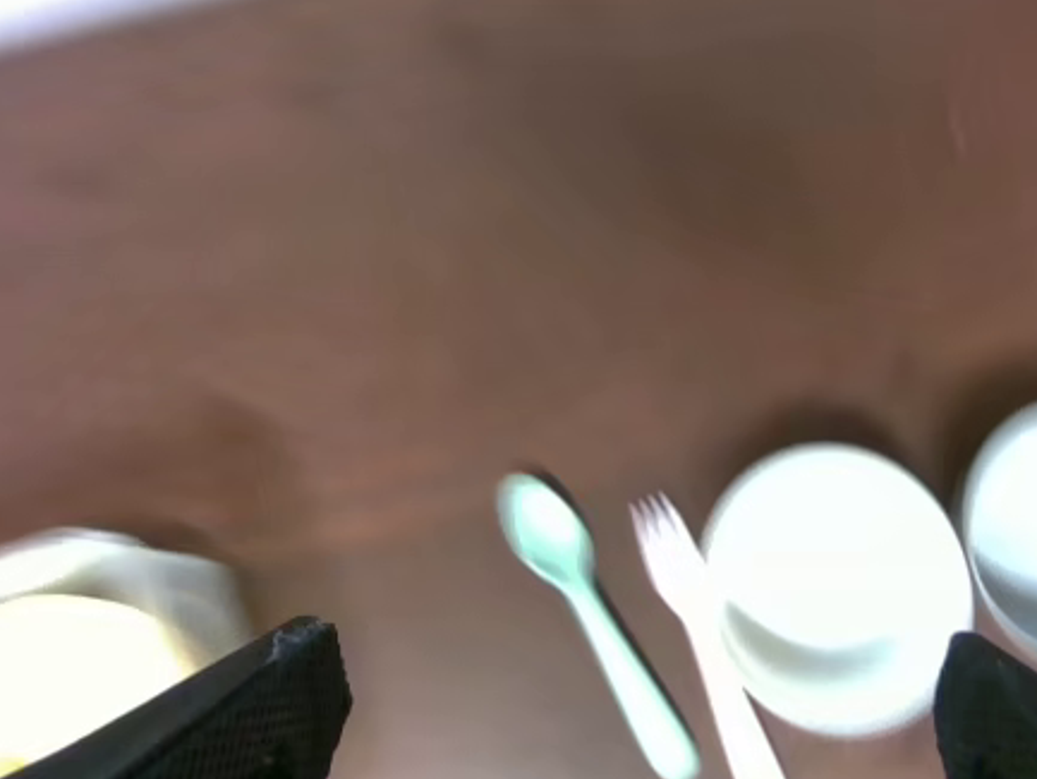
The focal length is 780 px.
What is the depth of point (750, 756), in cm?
37.5
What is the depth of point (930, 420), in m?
0.409
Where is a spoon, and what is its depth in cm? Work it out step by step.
Pixel: (544, 528)
Endpoints: (510, 478), (699, 773)
Span in the image = sqrt((699 - 510)^2 + (773 - 478)^2) = 350 px
True span: about 17.1 cm
Distance from the camera = focal length * true span / span in the image = 780 * 17.1 / 350 = 38.1 cm
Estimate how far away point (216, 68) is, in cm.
44.5
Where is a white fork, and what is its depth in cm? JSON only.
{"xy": [671, 554], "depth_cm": 39.2}
